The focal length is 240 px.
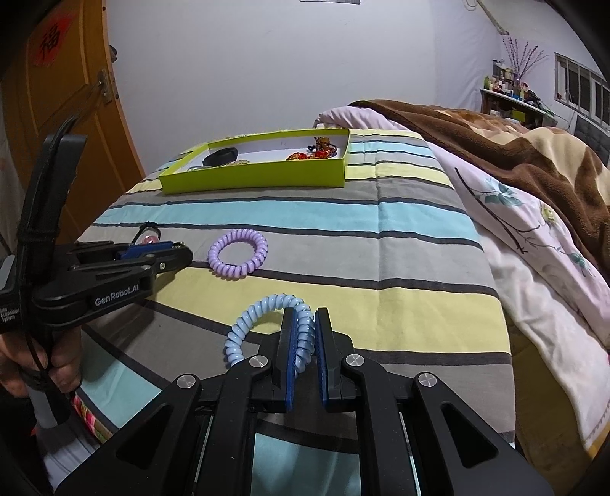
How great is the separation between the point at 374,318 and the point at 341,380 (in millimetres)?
73

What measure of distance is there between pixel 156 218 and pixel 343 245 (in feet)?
0.80

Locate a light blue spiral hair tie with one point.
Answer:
(244, 321)

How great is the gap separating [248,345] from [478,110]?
2554 millimetres

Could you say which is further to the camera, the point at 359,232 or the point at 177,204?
the point at 177,204

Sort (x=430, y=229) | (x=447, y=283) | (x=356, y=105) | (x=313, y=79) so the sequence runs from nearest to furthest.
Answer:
(x=447, y=283), (x=430, y=229), (x=356, y=105), (x=313, y=79)

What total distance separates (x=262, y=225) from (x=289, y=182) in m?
0.07

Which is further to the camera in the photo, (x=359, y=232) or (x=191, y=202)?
(x=191, y=202)

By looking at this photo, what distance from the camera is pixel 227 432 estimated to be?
44 mm

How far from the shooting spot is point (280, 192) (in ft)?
0.85

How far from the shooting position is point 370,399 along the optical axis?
5.5cm

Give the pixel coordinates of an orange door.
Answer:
(57, 115)

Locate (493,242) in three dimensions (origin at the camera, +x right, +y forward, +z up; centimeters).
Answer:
(32.7, 30.4, 2.4)

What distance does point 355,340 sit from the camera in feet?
0.41

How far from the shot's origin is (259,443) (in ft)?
0.28

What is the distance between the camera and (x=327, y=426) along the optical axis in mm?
91

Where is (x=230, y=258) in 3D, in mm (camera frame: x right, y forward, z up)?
(-61, 189, -1)

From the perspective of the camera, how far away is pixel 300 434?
89 mm

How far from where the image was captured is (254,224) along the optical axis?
220mm
